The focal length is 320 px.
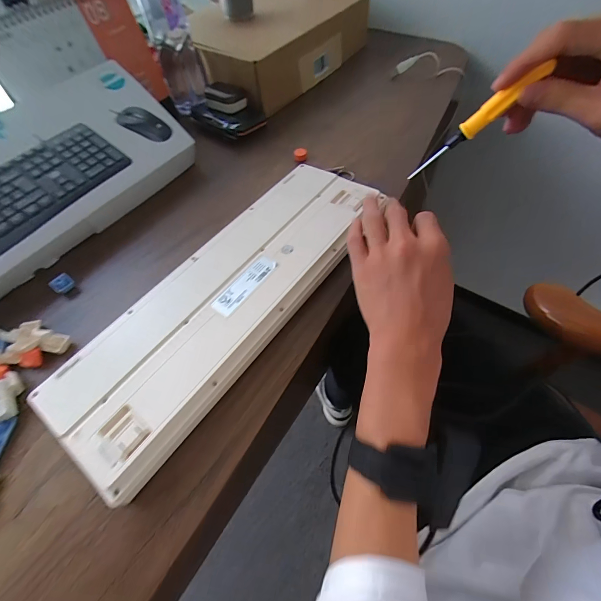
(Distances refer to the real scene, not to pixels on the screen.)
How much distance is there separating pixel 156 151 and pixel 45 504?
0.413 meters

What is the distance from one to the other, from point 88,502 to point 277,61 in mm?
660

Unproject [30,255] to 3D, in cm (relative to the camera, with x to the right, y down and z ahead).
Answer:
(-32.2, -5.3, 37.6)

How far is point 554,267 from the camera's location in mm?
571

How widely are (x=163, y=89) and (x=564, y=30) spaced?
57.2 cm

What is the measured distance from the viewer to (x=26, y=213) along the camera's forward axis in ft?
1.183

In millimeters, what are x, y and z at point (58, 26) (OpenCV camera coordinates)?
(-314, -357, 410)

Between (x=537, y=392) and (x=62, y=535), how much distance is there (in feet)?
1.808

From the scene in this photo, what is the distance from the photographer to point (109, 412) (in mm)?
267

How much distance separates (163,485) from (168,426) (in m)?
0.048

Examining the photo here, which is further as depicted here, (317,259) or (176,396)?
(317,259)

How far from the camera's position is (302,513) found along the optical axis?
87.5 cm

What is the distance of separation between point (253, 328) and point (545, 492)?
35.2cm

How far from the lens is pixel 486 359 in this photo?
472mm

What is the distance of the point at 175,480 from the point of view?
0.852 feet

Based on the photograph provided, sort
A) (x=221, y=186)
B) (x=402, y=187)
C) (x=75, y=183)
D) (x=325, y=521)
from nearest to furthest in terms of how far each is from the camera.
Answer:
(x=75, y=183) < (x=221, y=186) < (x=402, y=187) < (x=325, y=521)

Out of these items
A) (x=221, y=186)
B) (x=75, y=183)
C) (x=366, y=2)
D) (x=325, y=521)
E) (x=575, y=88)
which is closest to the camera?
(x=575, y=88)

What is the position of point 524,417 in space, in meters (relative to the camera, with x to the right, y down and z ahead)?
(0.289, 0.151, 0.408)

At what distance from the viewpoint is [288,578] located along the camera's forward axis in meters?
0.787

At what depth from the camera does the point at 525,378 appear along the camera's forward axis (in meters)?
0.454

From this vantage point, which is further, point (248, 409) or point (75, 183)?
point (75, 183)

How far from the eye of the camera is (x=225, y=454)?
0.886 feet
